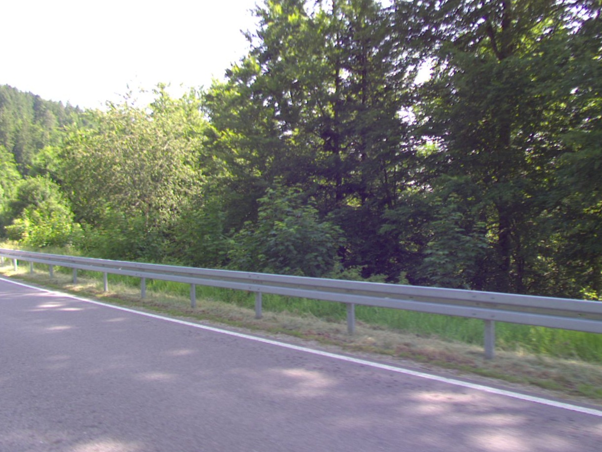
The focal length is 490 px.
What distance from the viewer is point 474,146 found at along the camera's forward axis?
18.1m

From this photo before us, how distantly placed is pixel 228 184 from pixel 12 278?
13.9 metres

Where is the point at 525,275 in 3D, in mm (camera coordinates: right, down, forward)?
(8380, 1795, 18208)

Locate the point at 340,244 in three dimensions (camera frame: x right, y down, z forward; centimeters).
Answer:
(102, 47, 1265)

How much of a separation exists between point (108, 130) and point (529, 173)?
99.9ft

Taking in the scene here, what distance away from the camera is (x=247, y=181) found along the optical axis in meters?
28.9

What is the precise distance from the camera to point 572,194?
13.8 m

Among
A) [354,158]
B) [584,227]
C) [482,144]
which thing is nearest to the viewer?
[584,227]

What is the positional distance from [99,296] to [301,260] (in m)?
4.80

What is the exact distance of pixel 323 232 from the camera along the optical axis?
12.2 metres

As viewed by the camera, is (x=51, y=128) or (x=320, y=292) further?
(x=51, y=128)

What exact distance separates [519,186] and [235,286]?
1100cm

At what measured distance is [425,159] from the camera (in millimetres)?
19558

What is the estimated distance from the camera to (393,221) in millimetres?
21126

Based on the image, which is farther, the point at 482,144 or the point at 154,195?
the point at 154,195

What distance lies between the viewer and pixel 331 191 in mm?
27985

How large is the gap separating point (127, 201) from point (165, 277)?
90.1 ft

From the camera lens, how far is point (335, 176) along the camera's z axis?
25991mm

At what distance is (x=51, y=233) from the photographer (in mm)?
25774

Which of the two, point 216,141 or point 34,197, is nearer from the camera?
point 216,141

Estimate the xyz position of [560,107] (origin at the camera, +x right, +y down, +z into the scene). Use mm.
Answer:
(8408, -3741, 15689)

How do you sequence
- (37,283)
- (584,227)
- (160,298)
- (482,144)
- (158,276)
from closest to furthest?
(158,276) → (160,298) → (584,227) → (37,283) → (482,144)

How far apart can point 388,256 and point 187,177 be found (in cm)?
2462
